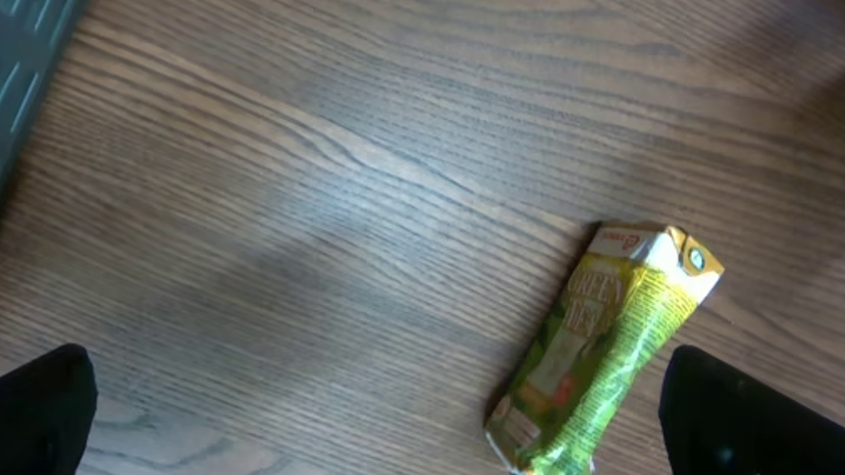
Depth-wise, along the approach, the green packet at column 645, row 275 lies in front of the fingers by 5.1 in.
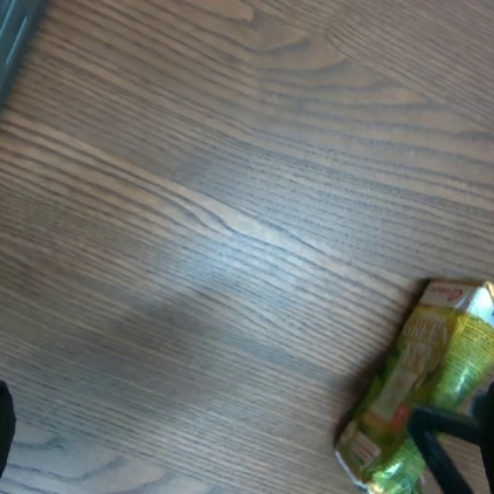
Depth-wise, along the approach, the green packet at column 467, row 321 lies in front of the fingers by 5.1 in.
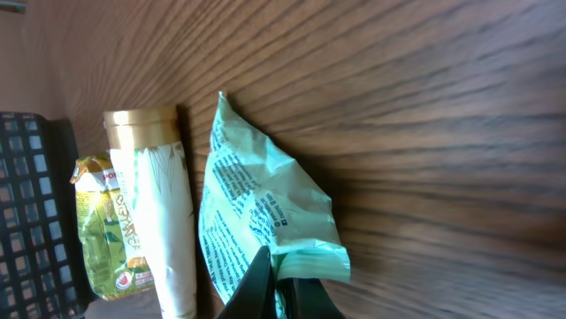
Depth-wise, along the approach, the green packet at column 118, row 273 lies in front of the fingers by 4.8 in.
